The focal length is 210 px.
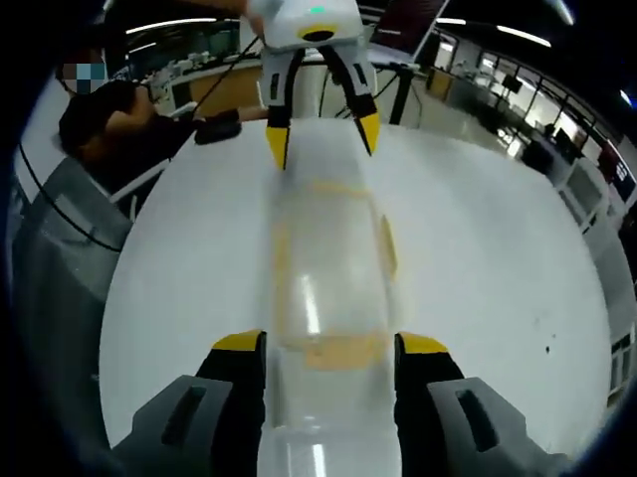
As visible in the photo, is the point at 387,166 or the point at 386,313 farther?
the point at 387,166

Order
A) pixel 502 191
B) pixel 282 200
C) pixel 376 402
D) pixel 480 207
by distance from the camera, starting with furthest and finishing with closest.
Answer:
pixel 502 191 → pixel 480 207 → pixel 282 200 → pixel 376 402

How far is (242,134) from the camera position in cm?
34.2

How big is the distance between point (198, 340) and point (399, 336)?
165 millimetres

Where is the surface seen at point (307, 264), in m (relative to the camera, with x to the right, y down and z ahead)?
(-0.019, 0.022, 0.199)

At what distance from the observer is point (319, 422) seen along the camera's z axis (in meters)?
0.119

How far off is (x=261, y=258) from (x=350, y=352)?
12.0 cm

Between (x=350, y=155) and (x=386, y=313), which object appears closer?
(x=386, y=313)

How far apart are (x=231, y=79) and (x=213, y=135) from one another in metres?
1.439

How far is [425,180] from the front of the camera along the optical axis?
29.3cm

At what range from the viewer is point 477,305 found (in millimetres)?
181

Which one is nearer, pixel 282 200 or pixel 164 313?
pixel 164 313

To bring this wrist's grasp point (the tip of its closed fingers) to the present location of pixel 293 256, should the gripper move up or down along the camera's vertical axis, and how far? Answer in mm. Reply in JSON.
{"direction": "up", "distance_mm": 41}

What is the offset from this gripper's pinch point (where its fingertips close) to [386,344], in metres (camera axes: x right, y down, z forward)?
(0.039, 0.032, 0.032)

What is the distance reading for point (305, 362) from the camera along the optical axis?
0.149 meters

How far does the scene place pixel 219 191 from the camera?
0.250 metres

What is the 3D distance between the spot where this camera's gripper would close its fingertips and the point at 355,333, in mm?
45

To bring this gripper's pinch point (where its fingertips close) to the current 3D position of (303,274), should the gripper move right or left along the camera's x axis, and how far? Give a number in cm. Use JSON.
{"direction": "left", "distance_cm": 3.4}

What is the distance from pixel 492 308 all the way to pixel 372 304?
15.0 cm

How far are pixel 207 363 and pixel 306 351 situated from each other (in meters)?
0.098

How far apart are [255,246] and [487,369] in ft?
0.910

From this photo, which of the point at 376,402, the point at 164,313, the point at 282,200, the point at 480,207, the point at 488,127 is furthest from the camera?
the point at 488,127

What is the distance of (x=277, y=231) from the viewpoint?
0.219 m

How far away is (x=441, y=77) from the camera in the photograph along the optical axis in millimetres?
2946

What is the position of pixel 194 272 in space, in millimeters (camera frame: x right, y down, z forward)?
(-136, 32, 184)

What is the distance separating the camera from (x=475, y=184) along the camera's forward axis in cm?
31.0

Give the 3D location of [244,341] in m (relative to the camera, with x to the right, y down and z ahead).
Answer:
(-0.042, 0.050, 0.092)
